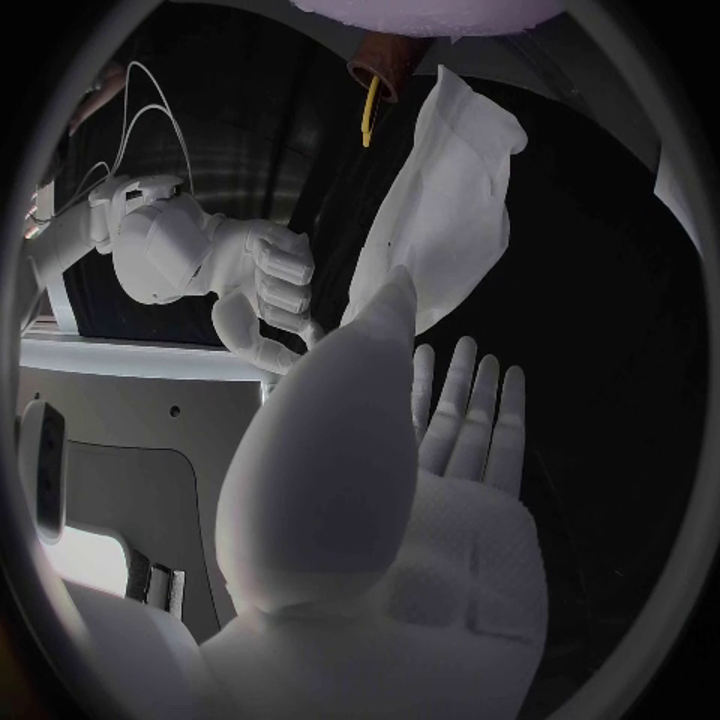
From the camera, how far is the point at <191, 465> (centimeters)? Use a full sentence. The point at <191, 465> sits 95.9 centimeters from the camera.
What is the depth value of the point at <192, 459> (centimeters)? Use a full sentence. The point at <192, 459> has a depth from the camera of 97.6 centimeters.
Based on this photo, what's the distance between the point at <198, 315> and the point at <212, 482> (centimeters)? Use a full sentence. Between the point at <198, 315> and the point at <212, 482>, the distance is 92.5 centimeters.
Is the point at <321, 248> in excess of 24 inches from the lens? yes
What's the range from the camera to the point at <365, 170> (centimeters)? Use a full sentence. The distance between the lens and the point at <365, 170> is 78.3 centimeters.
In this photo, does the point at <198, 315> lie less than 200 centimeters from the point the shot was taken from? yes
